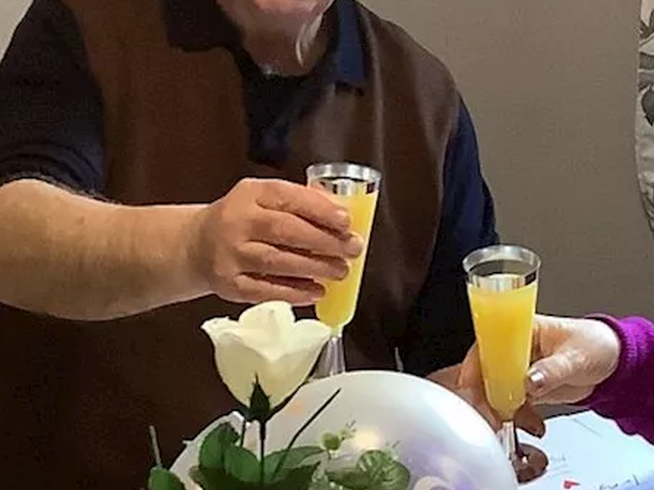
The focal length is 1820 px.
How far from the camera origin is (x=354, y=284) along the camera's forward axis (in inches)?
59.6

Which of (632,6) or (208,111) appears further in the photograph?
(632,6)

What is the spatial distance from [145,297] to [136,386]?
11.6 inches

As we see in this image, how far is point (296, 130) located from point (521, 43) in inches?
41.0

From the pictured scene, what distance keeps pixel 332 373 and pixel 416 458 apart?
0.20 metres

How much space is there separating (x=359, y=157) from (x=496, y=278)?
0.61 m

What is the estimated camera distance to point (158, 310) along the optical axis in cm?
194

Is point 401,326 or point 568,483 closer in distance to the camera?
point 568,483

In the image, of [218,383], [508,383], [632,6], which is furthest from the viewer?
[632,6]

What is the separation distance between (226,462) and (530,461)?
773mm

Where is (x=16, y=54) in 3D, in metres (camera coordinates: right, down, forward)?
(-0.33, -0.20, 1.98)

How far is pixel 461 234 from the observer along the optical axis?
208cm

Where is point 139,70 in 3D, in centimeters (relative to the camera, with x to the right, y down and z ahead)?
(-20, -19, 197)

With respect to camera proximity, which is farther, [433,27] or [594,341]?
[433,27]

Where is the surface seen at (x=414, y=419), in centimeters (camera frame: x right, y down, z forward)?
(6, 11, 117)

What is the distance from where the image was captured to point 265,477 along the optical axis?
39.3 inches

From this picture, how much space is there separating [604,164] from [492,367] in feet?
4.55

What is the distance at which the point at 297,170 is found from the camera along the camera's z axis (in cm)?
200

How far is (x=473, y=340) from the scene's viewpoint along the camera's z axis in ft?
6.79

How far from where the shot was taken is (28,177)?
72.1 inches

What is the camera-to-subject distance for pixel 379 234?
79.7 inches

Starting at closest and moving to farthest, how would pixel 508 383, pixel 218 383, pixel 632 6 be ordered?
pixel 508 383
pixel 218 383
pixel 632 6

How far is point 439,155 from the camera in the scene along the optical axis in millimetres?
2068
